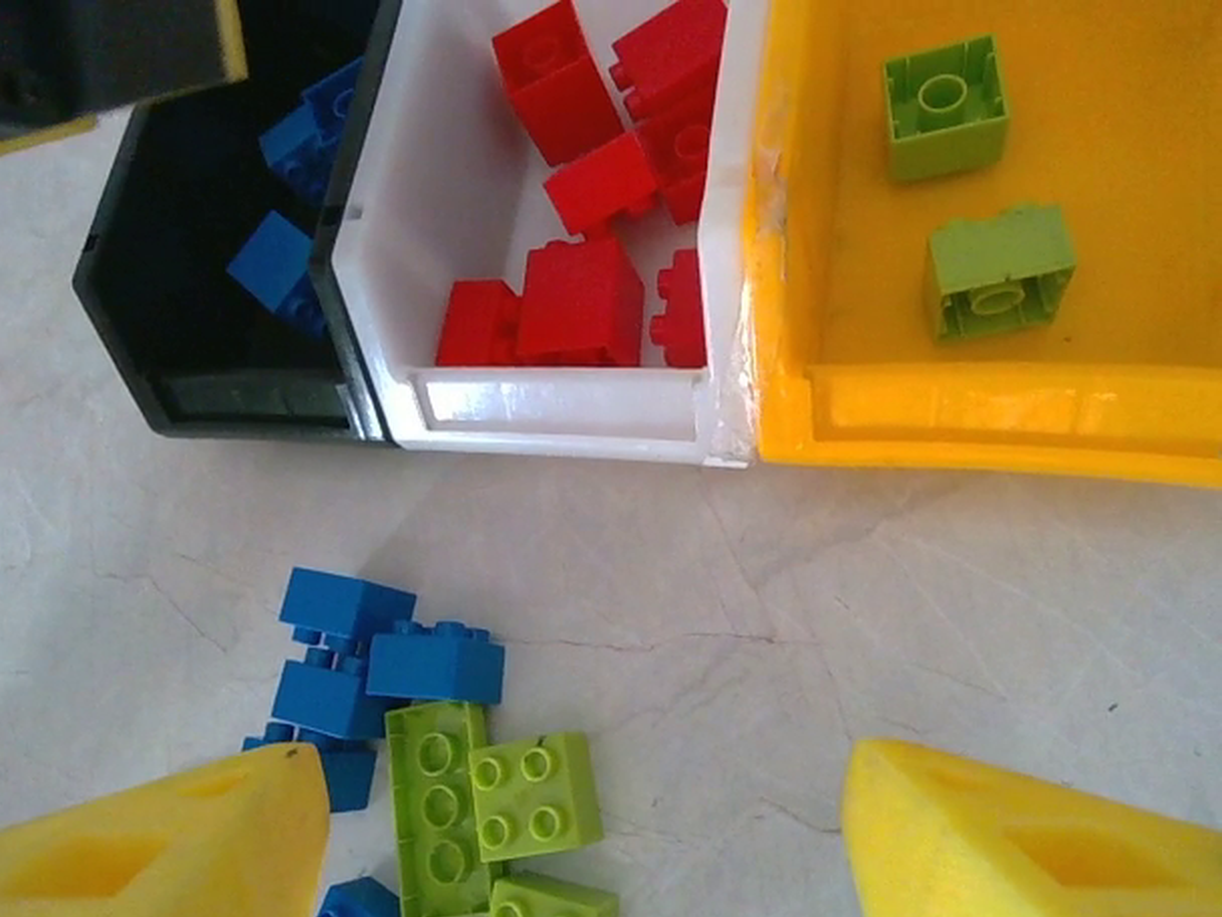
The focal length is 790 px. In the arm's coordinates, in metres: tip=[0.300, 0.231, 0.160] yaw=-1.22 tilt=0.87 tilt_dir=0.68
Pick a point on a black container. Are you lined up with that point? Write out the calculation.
Black container: pixel (165, 352)
Spot straight below the gripper: (769, 775)
Error right in the picture ≈ -0.211 m
Error up in the picture ≈ 0.157 m
Picture right, in the arm's axes = (cos(yaw), sin(yaw)) = (cos(-1.22), sin(-1.22)) = (0.344, -0.939)
Picture up, in the arm's axes = (-sin(yaw), cos(yaw)) = (0.939, 0.344)
Move = error right × picture right + error up × picture up = -0.211 × (0.344, -0.939) + 0.157 × (0.939, 0.344) = (0.075, 0.252) m
New position = tip + move = (0.300, 0.231) + (0.075, 0.252) = (0.375, 0.483) m
Length of the move = √(0.075² + 0.252²) = 0.263 m
Lined up (within 0.02 m)? 0.263 ≥ 0.02, so no
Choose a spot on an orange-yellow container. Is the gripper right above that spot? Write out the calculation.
Orange-yellow container: pixel (1108, 391)
Spot straight below the gripper: (769, 775)
Error right in the picture ≈ 0.090 m
Error up in the picture ≈ 0.080 m
Picture right, in the arm's axes = (cos(yaw), sin(yaw)) = (cos(-1.22), sin(-1.22)) = (0.344, -0.939)
Picture up, in the arm's axes = (-sin(yaw), cos(yaw)) = (0.939, 0.344)
Move = error right × picture right + error up × picture up = 0.090 × (0.344, -0.939) + 0.080 × (0.939, 0.344) = (0.106, -0.057) m
New position = tip + move = (0.300, 0.231) + (0.106, -0.057) = (0.406, 0.174) m
Length of the move = √(0.106² + (-0.057)²) = 0.120 m
Lined up (within 0.02 m)? 0.120 ≥ 0.02, so no
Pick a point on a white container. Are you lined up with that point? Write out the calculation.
White container: pixel (447, 206)
Spot straight below the gripper: (769, 775)
Error right in the picture ≈ -0.081 m
Error up in the picture ≈ 0.180 m
Picture right, in the arm's axes = (cos(yaw), sin(yaw)) = (cos(-1.22), sin(-1.22)) = (0.344, -0.939)
Picture up, in the arm's axes = (-sin(yaw), cos(yaw)) = (0.939, 0.344)
Move = error right × picture right + error up × picture up = -0.081 × (0.344, -0.939) + 0.180 × (0.939, 0.344) = (0.141, 0.138) m
New position = tip + move = (0.300, 0.231) + (0.141, 0.138) = (0.441, 0.369) m
Length of the move = √(0.141² + 0.138²) = 0.197 m
Lined up (within 0.02 m)? 0.197 ≥ 0.02, so no
